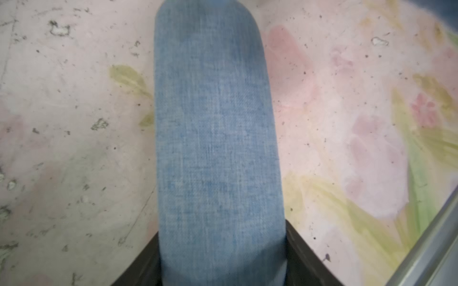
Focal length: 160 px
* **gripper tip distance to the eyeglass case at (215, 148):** 2.1 in.
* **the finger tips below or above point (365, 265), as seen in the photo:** Above.
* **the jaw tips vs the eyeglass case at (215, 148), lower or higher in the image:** Lower.
